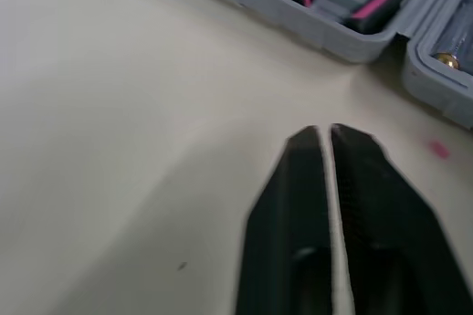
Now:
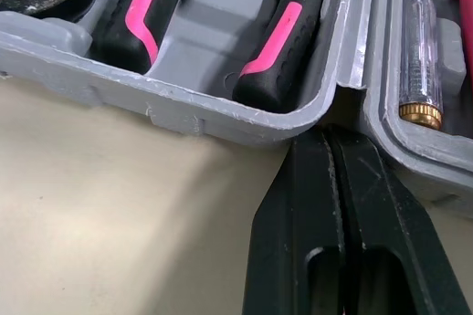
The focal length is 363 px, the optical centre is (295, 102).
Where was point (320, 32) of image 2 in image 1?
[397, 11]
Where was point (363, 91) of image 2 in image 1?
[410, 38]
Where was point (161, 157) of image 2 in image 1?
[298, 53]
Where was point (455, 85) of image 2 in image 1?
out of view
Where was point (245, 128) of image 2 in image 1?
[343, 40]
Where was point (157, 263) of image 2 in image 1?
[287, 92]
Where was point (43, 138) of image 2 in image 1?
[249, 33]
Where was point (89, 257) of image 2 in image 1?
[258, 81]
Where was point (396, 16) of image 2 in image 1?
[446, 10]
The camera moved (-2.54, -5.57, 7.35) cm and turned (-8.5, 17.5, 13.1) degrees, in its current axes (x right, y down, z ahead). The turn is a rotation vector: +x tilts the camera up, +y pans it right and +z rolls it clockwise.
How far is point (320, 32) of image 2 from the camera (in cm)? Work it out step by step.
Match in image 1: (397, 11)
Lens distortion: small
Without the rotation = (397, 11) rotated by (8.5, -17.5, -13.1) degrees = (257, -54)
Shift in y = -54 - 32 = -86 px
Pixels from centre = -54 - 102 = -156 px
Depth = (focal length * move down - pixels from centre * move ahead) / shift = (363 * (-5.57) - (-156) * 7.35) / (-86) = (-2021.91 - (-1146.6)) / (-86) = -875.31 / (-86) = 10.2 cm
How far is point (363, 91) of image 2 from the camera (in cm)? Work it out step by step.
Match in image 1: (410, 38)
Lens distortion: small
Without the rotation = (410, 38) rotated by (8.5, -17.5, -13.1) degrees = (275, -28)
Shift in y = -28 - 91 = -119 px
Pixels from centre = -28 - 102 = -130 px
Depth = (focal length * move down - pixels from centre * move ahead) / shift = (363 * (-5.57) - (-130) * 7.35) / (-119) = (-2021.91 - (-955.5)) / (-119) = -1066.41 / (-119) = 9.0 cm
